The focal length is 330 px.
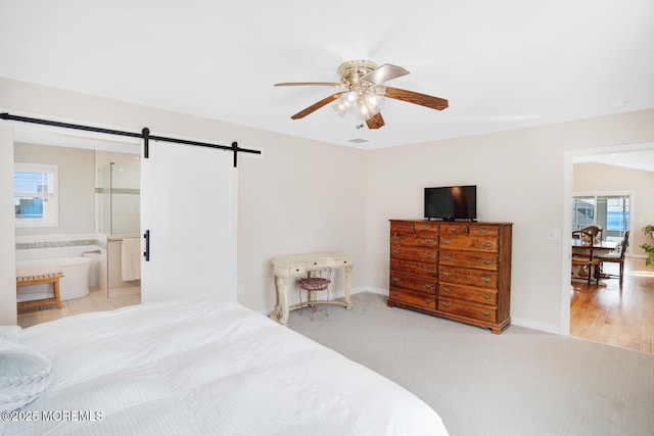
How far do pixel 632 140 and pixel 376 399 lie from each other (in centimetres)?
387

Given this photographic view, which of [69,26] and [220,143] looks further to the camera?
[220,143]

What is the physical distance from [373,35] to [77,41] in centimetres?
187

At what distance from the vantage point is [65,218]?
5438 millimetres

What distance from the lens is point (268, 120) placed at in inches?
151

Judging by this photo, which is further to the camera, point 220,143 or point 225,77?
point 220,143

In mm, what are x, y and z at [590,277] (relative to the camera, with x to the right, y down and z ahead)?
(4864, 1096, 6051)

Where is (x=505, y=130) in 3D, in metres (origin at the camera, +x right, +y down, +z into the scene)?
(2.23, -1.10, 4.10)

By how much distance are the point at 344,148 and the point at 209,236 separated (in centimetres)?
256

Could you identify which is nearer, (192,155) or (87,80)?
(87,80)

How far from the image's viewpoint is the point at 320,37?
198cm

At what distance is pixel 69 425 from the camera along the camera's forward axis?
1.10 metres

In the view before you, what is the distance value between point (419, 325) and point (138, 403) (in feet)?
11.0

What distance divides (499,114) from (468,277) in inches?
73.9

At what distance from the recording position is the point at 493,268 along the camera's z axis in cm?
375

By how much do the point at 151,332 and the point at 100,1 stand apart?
5.89 ft

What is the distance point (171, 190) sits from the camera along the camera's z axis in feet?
11.4

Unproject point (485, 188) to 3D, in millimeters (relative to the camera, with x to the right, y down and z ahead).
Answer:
(2097, -391, 4320)

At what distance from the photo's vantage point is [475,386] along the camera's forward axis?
2.61 meters

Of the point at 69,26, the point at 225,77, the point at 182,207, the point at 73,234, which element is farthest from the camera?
the point at 73,234

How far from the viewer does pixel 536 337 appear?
3.64 metres

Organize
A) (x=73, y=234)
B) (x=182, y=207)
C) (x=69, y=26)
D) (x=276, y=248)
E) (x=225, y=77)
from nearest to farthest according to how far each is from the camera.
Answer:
(x=69, y=26) → (x=225, y=77) → (x=182, y=207) → (x=276, y=248) → (x=73, y=234)

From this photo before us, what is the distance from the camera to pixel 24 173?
5.16 metres
